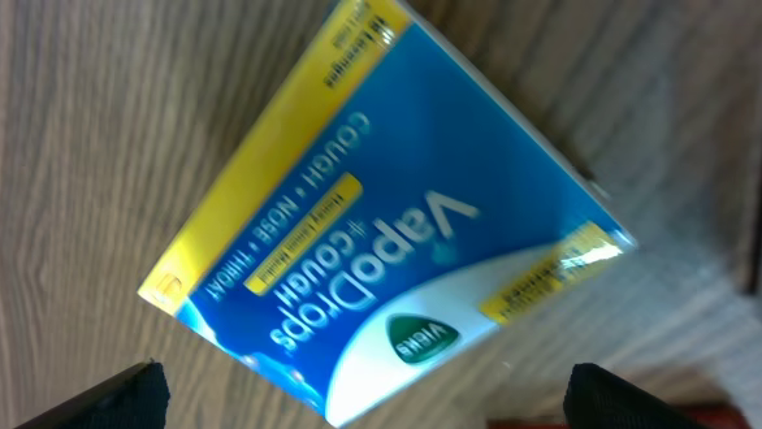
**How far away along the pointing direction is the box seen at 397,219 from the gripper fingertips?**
About 0.8 in.

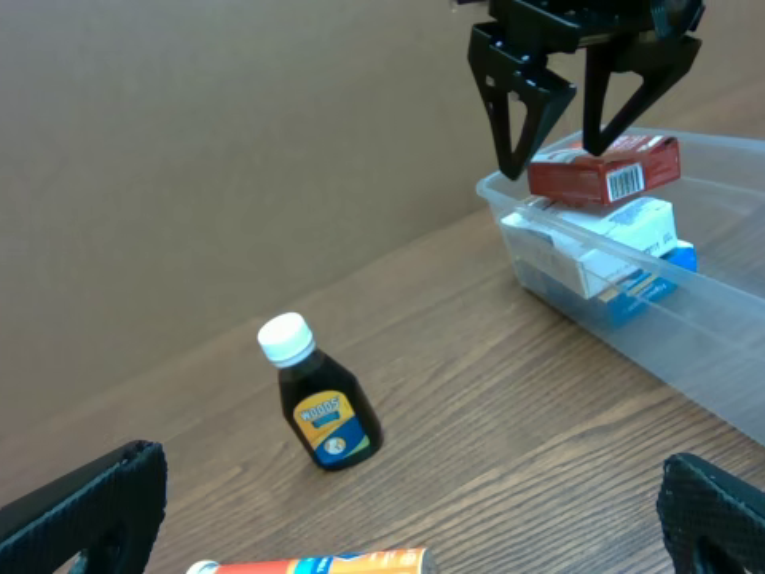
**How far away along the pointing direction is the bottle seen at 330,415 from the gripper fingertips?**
About 7.3 in.

